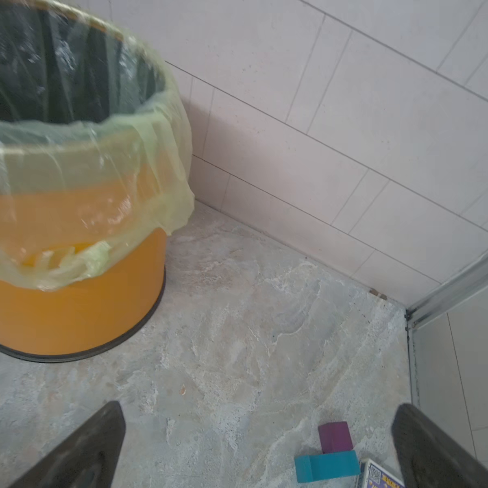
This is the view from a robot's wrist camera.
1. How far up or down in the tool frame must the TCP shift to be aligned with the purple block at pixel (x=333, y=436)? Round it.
Move 0.26 m down.
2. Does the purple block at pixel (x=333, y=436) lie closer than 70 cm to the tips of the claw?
Yes.
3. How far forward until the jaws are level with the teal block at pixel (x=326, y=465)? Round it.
Around 0.13 m to go.
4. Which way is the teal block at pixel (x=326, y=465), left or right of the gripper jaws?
Right, I think.
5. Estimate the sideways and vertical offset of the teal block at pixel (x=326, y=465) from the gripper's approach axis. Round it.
Move the gripper 0.08 m right and 0.28 m down.
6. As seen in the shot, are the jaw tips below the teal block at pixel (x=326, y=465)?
No.
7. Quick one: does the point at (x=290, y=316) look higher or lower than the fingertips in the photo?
In the photo, the point at (x=290, y=316) appears higher than the fingertips.
